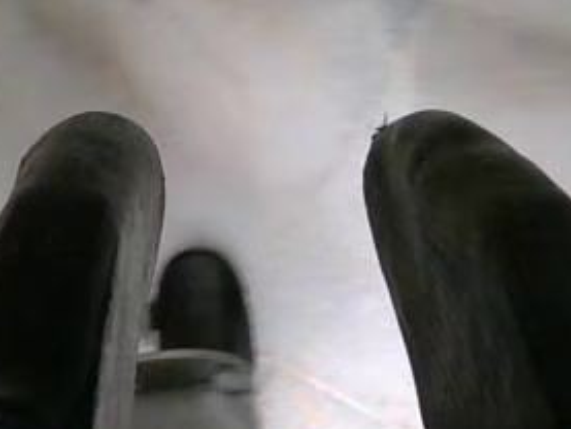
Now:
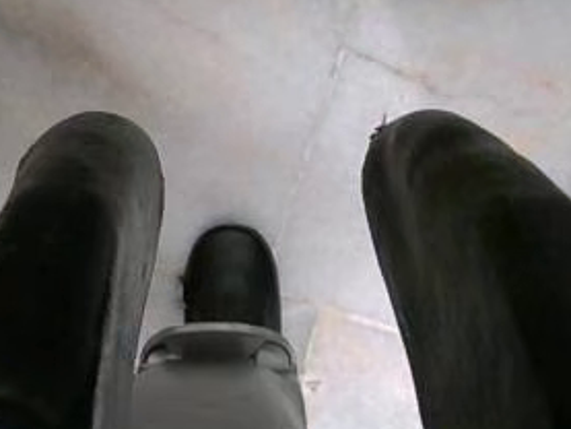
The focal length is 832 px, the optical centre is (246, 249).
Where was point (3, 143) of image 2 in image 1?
[7, 131]
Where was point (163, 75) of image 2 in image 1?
[181, 103]
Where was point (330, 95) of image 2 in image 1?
[338, 161]
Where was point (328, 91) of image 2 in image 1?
[337, 157]
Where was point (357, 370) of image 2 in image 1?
out of view
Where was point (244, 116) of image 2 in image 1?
[249, 161]
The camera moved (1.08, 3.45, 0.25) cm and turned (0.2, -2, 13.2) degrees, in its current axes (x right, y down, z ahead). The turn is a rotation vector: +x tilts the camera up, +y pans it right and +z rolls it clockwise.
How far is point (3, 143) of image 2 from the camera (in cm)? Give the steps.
Same point in image 1: (7, 131)
Lens distortion: small
With the camera's turn undone = (7, 131) rotated by (-0.2, 2, -13.2) degrees = (18, 189)
Disparity in y = 189 - 143 = 46 px
Pixels from centre = 189 - 249 = -60 px
Depth = (focal length * move down - pixels from centre * move ahead) / disparity = (832 * 3.45 - (-60) * 0.25) / 46 = (2870.4 - (-15)) / 46 = 2885.4 / 46 = 62.7 cm
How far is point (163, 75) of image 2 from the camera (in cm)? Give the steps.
Same point in image 1: (181, 103)
Lens distortion: small
With the camera's turn undone = (181, 103) rotated by (-0.2, 2, -13.2) degrees = (179, 122)
Disparity in y = 122 - 75 = 47 px
Pixels from centre = 122 - 249 = -127 px
Depth = (focal length * move down - pixels from centre * move ahead) / disparity = (832 * 3.45 - (-127) * 0.25) / 47 = (2870.4 - (-31.75)) / 47 = 2902.15 / 47 = 61.7 cm
